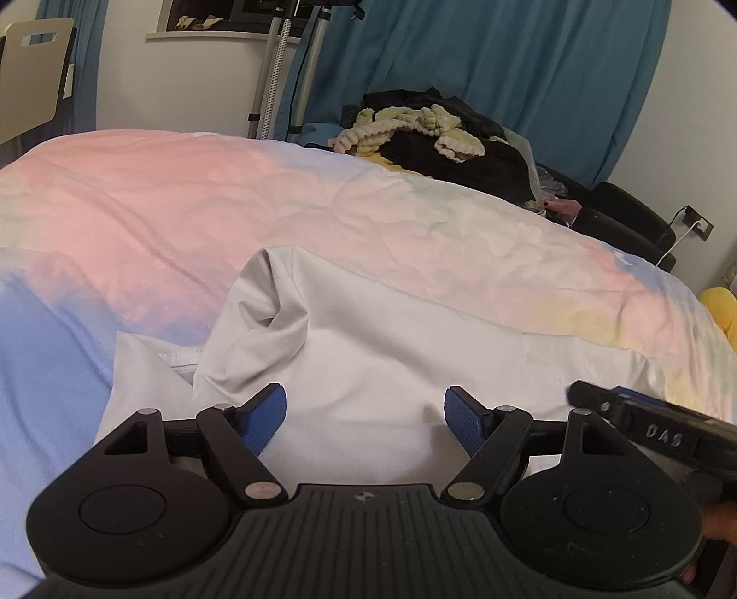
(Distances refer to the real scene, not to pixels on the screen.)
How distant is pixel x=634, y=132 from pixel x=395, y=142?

roughly 1.462 m

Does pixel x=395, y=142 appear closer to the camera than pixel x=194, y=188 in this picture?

no

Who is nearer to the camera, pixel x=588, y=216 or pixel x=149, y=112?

pixel x=588, y=216

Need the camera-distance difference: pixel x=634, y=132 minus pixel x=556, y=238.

roughly 0.782 m

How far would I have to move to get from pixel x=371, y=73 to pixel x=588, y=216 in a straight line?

roughly 0.993 m

